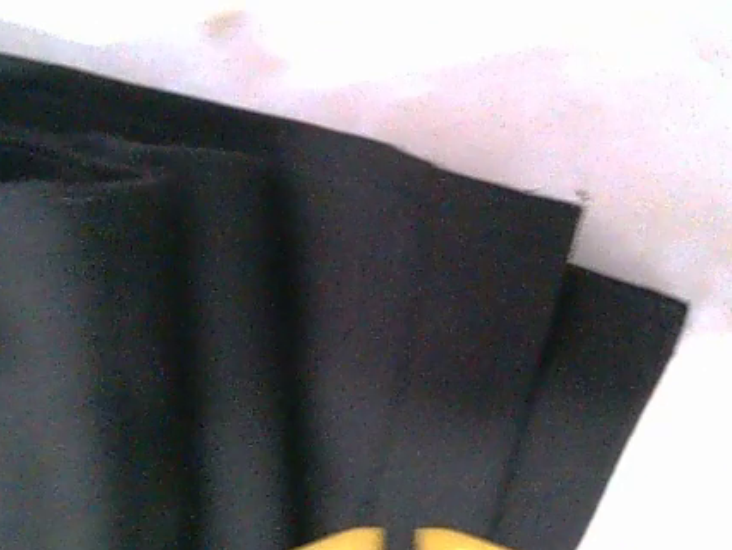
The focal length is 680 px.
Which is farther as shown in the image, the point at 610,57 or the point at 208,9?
the point at 208,9

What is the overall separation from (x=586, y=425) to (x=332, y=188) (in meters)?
0.07

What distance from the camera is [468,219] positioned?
133mm

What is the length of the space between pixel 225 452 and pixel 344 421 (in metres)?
0.03

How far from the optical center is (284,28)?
14.8 centimetres

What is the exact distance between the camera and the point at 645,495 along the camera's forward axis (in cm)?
12.6

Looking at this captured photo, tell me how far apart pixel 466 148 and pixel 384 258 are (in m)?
0.03

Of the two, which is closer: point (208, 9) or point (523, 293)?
point (523, 293)

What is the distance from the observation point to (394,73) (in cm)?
14.0

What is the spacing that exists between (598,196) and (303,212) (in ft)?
0.20

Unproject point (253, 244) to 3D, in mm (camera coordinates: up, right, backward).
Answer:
(6, -24, -147)

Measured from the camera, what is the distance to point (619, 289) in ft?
0.41

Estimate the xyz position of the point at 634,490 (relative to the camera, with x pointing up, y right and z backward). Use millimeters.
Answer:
(-42, 52, -126)

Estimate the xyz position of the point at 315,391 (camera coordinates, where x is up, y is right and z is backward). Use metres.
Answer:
(-0.025, -0.011, -0.147)

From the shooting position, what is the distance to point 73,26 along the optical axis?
16.9 cm

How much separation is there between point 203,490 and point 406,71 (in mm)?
103

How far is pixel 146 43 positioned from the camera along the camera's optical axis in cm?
16.2

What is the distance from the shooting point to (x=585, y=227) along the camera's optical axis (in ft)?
0.42

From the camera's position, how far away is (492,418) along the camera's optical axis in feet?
0.43

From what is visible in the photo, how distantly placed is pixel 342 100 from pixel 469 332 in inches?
2.18
